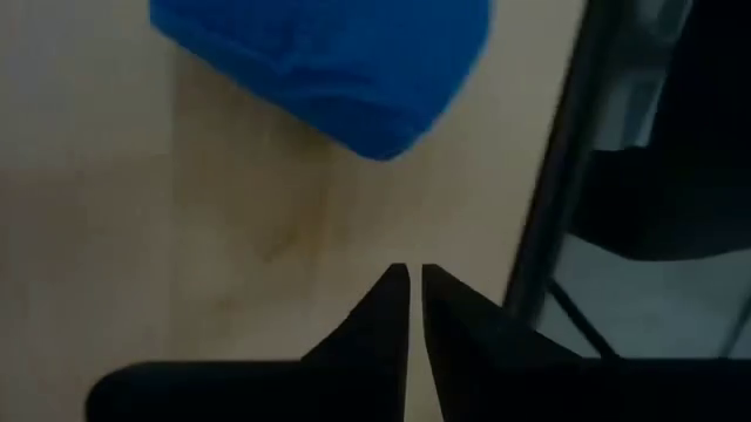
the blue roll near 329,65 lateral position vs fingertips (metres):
left by 0.019
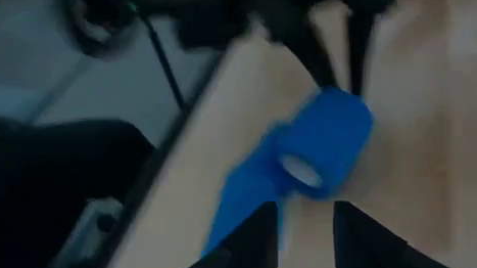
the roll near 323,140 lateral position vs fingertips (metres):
right by 0.020
